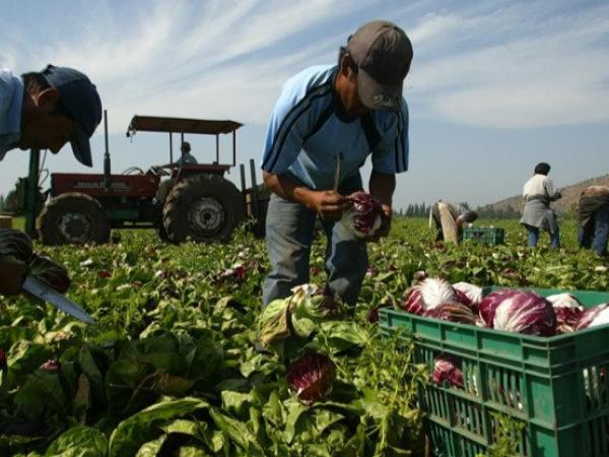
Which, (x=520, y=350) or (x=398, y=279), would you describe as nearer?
(x=520, y=350)

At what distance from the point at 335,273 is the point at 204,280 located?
2.25 metres

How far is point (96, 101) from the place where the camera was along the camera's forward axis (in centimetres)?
247

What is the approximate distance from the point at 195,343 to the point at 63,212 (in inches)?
401

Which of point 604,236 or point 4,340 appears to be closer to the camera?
point 4,340

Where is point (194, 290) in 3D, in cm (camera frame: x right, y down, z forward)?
(-92, 52, 500)

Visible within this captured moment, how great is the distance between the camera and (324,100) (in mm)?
3063

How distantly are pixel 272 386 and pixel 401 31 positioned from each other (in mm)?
1663

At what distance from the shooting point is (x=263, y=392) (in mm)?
2364

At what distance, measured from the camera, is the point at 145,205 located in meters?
13.6

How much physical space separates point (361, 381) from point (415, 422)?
0.29 metres

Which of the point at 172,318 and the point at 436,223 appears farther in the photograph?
the point at 436,223

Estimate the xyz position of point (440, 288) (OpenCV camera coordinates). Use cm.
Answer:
(55, 24, 248)

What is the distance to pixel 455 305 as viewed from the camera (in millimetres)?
2311

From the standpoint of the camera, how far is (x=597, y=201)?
9.91 meters

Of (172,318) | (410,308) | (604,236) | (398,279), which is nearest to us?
(410,308)

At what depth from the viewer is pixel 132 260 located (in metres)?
8.46

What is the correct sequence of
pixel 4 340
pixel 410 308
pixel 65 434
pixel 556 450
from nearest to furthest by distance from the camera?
pixel 556 450
pixel 65 434
pixel 410 308
pixel 4 340

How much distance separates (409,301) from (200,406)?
98cm

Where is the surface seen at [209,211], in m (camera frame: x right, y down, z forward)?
(-1.97, -0.35, 12.48)

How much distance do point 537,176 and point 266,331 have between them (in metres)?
10.3

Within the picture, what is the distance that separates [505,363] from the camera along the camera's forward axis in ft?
5.84

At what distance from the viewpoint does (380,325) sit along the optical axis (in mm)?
2354
